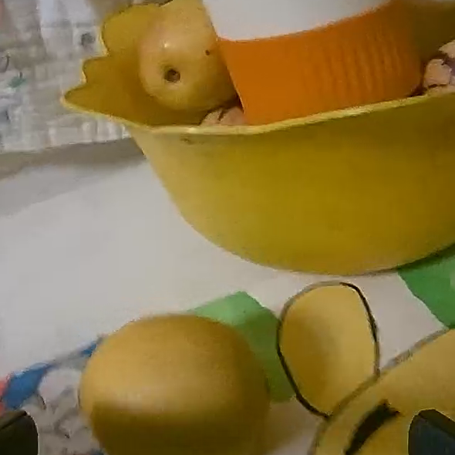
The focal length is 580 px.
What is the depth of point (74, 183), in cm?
35.6
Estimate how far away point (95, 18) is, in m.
0.274
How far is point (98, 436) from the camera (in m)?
0.179
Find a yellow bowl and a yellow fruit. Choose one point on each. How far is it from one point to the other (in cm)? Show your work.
Yellow bowl: pixel (340, 200), depth ≈ 18.5 cm
Yellow fruit: pixel (178, 397), depth ≈ 16.8 cm
Offset across the image ≈ 7.9 cm
Depth offset = 18.5 - 16.8 = 1.7 cm
Distance = sqrt(offset across the image^2 + depth offset^2) = sqrt(7.9^2 + 1.7^2) = 8.1 cm
